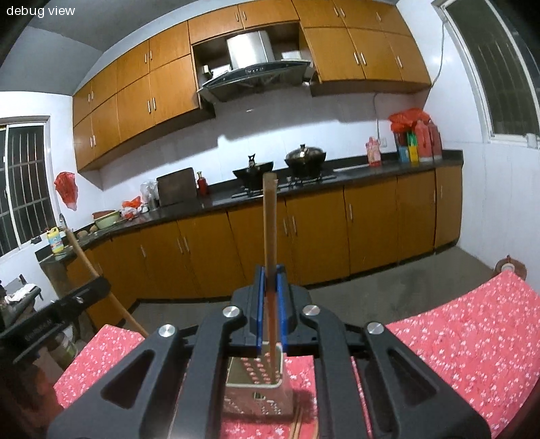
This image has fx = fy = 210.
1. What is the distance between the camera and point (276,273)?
around 0.4 ft
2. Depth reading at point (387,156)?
around 5.4 ft
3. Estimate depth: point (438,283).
around 3.4 ft
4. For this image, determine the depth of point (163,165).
around 5.9 ft
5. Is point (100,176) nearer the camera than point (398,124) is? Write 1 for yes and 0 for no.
0
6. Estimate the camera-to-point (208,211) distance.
around 4.3 ft
